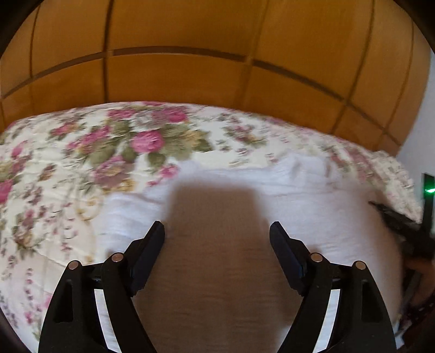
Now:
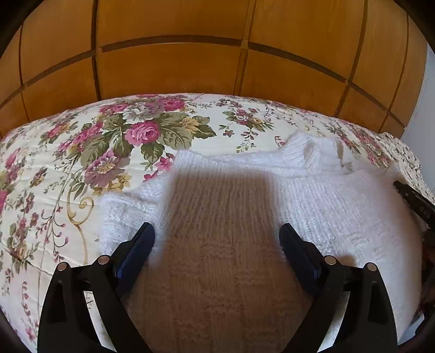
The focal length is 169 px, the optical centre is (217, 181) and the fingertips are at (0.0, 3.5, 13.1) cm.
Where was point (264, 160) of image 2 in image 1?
[254, 176]
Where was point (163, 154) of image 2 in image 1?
[166, 163]
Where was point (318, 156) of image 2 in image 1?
[304, 175]
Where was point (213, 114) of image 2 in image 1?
[213, 128]
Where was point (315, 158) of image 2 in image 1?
[300, 176]
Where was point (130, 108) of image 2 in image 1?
[137, 115]
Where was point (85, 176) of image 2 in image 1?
[94, 177]
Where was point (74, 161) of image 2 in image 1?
[82, 161]
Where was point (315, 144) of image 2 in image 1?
[303, 164]
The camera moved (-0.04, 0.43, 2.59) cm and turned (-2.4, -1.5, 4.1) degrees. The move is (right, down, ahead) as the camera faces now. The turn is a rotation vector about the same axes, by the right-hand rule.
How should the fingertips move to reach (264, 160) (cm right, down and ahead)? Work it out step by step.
Same point in image 1: (254, 176)
Lens distortion: small
Without the rotation = (254, 176) rotated by (2.4, 1.5, -4.1) degrees = (258, 166)
Disparity in x = 258 - 264 = -6 px, too small to triangulate
Estimated depth ≈ 17.2 cm
Right of the camera ≈ 4.9 cm
Down from the camera ≈ -2.3 cm
Offset = (right, down, depth) - fingertips = (4.9, -2.3, 17.2) - (0.0, 3.5, 13.1) = (4.9, -5.8, 4.1) cm
Would the fingertips close on that exact spot? no
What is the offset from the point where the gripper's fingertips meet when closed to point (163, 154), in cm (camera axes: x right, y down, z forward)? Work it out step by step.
Same point in image 1: (166, 163)
Lens distortion: small
Without the rotation = (166, 163) rotated by (2.4, 1.5, -4.1) degrees = (169, 160)
Disparity in x = 169 - 163 = 6 px, too small to triangulate
Estimated depth ≈ 18.7 cm
Right of the camera ≈ -6.3 cm
Down from the camera ≈ -3.2 cm
Offset = (right, down, depth) - fingertips = (-6.3, -3.2, 18.7) - (0.0, 3.5, 13.1) = (-6.3, -6.7, 5.6) cm
Would the fingertips close on that exact spot? no
